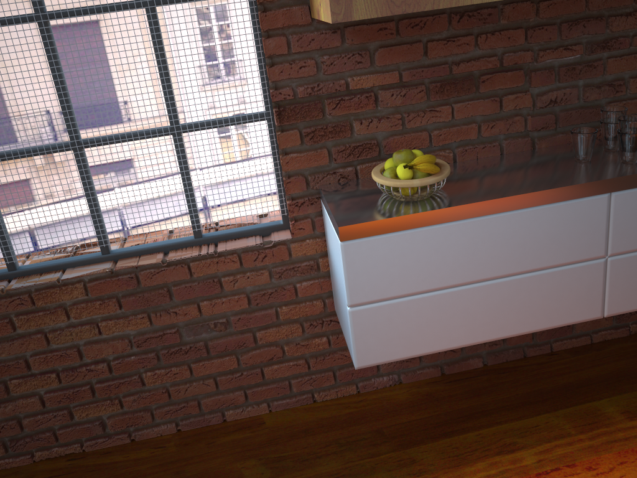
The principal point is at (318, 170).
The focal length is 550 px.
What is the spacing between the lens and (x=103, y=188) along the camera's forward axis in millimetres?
5193

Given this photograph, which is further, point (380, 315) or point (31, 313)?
point (31, 313)

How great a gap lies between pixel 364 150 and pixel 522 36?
625 mm

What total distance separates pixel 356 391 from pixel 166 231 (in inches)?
37.1

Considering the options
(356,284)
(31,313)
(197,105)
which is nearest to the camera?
(356,284)

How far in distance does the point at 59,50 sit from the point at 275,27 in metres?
3.82

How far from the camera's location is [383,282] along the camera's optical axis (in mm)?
1570

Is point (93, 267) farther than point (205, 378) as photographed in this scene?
No

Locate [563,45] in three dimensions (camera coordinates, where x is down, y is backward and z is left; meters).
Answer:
(-0.41, -1.81, -0.81)

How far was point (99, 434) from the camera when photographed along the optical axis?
1973 millimetres

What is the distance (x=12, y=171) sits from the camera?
193 inches

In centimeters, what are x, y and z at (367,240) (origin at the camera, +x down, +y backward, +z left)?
(20, -152, -14)

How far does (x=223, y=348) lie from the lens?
1945mm

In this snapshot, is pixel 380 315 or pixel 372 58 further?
pixel 372 58

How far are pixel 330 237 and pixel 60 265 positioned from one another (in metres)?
0.92

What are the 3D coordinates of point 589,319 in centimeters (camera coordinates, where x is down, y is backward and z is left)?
(47, -173, -86)

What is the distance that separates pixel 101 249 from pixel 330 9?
114 centimetres

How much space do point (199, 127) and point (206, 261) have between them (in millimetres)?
452

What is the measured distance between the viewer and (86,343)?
1.87 meters

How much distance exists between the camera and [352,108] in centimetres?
175

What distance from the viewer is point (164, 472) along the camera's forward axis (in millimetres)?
1860

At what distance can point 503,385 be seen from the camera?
2.05m

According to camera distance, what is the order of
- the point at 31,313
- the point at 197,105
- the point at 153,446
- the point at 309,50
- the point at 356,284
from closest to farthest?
the point at 356,284, the point at 309,50, the point at 31,313, the point at 153,446, the point at 197,105
